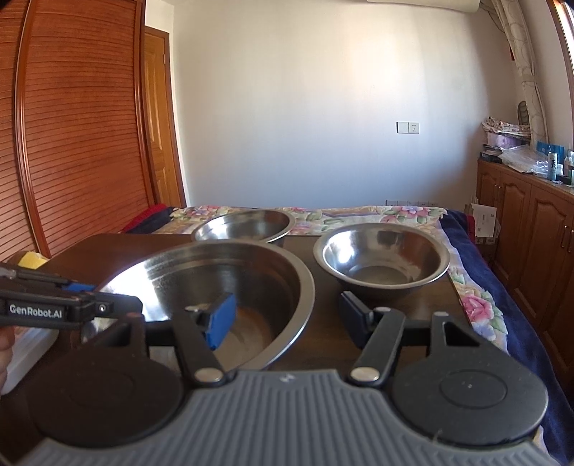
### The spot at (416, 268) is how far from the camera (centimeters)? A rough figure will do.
24 centimeters

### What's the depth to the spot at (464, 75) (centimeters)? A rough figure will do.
136 centimeters

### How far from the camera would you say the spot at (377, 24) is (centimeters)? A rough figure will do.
140 centimeters

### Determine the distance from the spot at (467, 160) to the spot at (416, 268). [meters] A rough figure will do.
1.93 meters

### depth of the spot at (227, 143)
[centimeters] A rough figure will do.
206 centimeters

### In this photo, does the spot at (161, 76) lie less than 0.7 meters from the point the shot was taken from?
Nope

